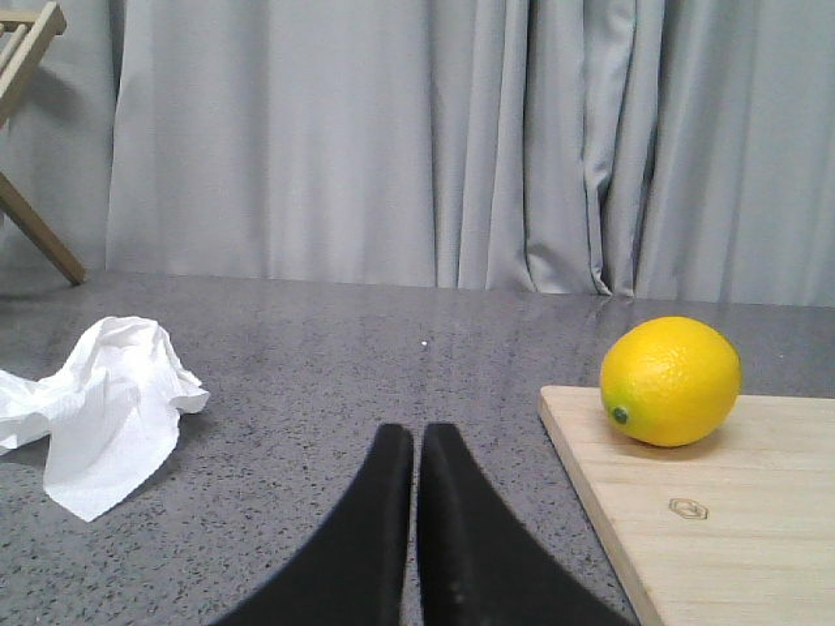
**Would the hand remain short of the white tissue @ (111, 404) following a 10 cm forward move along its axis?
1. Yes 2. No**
1

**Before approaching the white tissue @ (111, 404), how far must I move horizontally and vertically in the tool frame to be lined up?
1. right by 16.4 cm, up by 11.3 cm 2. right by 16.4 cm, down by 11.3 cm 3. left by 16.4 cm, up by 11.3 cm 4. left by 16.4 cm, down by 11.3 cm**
4

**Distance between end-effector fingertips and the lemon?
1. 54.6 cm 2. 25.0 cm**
2

